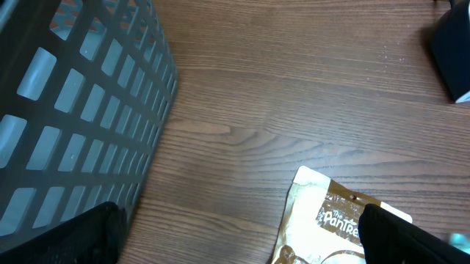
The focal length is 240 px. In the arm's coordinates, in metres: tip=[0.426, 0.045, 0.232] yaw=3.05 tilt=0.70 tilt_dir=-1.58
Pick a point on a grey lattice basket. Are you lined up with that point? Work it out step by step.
Grey lattice basket: at (89, 73)
Spot straight below the gripper: (245, 199)
Error right in the picture ~ -0.104 m
Error up in the picture ~ 0.088 m
Picture right, in the arm's axes = (cos(yaw), sin(yaw)) = (cos(3.05), sin(3.05)) = (-0.996, 0.091)
Picture up, in the arm's axes = (-sin(yaw), cos(yaw)) = (-0.091, -0.996)
Move = error right * picture right + error up * picture up = -0.104 * (-0.996, 0.091) + 0.088 * (-0.091, -0.996) = (0.096, -0.097) m
Goal = tip + move = (0.426, 0.045) + (0.096, -0.097) = (0.522, -0.052) m
Length of the move = sqrt(0.096**2 + (-0.097)**2) = 0.136 m
Lined up (within 0.02 m)? 0.136 >= 0.02, so no
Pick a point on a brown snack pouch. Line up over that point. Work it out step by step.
Brown snack pouch: at (319, 239)
Spot straight below the gripper: (245, 199)
Error right in the picture ~ 0.094 m
Error up in the picture ~ -0.049 m
Picture right, in the arm's axes = (cos(yaw), sin(yaw)) = (cos(3.05), sin(3.05)) = (-0.996, 0.091)
Picture up, in the arm's axes = (-sin(yaw), cos(yaw)) = (-0.091, -0.996)
Move = error right * picture right + error up * picture up = 0.094 * (-0.996, 0.091) + (-0.049) * (-0.091, -0.996) = (-0.089, 0.057) m
Goal = tip + move = (0.426, 0.045) + (-0.089, 0.057) = (0.337, 0.102) m
Length of the move = sqrt((-0.089)**2 + 0.057**2) = 0.106 m
Already lined up (within 0.02 m)? 0.106 >= 0.02, so no
